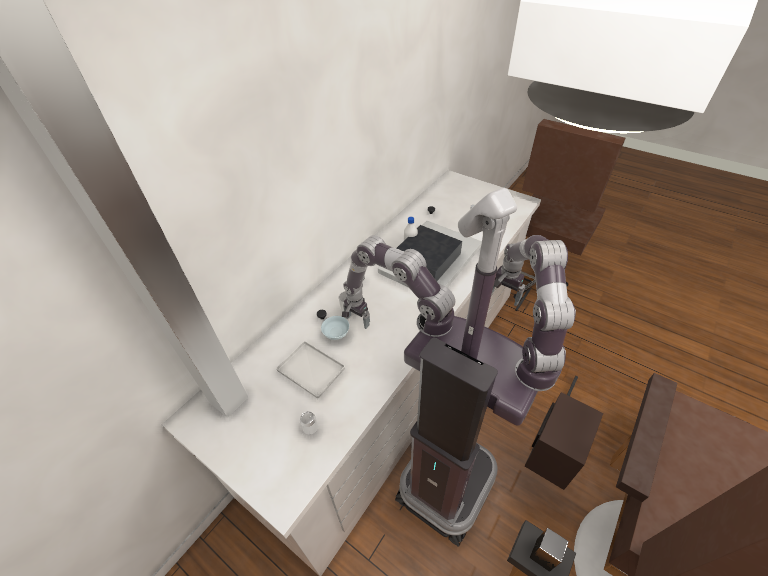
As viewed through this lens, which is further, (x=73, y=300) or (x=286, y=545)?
(x=286, y=545)

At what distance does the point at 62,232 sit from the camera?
3.526 feet

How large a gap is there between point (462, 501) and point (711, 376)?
6.451ft

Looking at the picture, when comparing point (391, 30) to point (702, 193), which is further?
point (702, 193)

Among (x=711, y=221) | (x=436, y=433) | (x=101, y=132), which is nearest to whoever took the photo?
(x=101, y=132)

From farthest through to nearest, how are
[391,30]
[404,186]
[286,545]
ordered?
[404,186] → [286,545] → [391,30]

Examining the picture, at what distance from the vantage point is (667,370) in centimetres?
276.3

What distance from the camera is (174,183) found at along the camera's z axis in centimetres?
127.5

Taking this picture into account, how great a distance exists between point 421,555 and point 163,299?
69.85 inches

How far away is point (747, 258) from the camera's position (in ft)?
11.466

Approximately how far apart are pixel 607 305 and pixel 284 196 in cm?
263.7

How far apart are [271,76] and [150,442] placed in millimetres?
1445

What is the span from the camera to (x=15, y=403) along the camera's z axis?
1149mm

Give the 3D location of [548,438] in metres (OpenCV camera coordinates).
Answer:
(0.663, 0.606, 1.669)

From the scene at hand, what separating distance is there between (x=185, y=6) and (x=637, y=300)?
3.364m

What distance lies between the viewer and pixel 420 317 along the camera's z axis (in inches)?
59.77

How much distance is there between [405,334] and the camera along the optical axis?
1912 mm

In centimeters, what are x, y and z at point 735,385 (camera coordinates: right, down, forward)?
(226.7, 62.9, 267.2)

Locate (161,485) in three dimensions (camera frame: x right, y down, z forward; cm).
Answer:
(-95.5, 84.8, 177.8)

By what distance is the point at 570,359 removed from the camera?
2845mm

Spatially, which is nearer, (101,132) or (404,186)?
(101,132)

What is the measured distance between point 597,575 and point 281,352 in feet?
6.037

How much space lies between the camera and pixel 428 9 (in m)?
1.983
